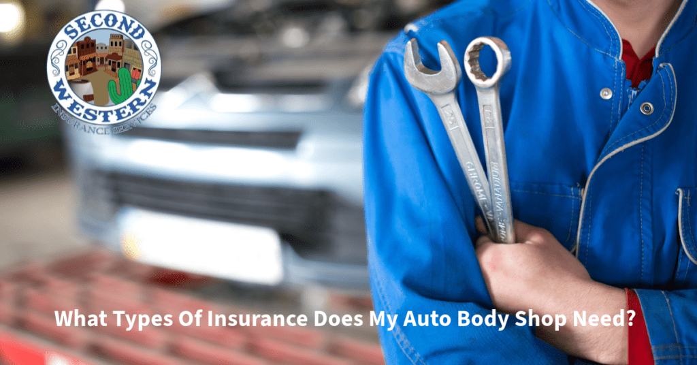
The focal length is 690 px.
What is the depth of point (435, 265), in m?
0.978
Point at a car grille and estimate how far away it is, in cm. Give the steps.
Pixel: (251, 206)
Edges: (92, 177), (364, 233)
Apparent span = √((364 − 92)² + (233 − 177)²) = 278 px
True span ≈ 89.0 cm
Distance = focal length × true span / apparent span = 690 × 89.0 / 278 = 220.9 cm
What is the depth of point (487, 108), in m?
0.927
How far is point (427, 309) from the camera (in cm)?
95.2
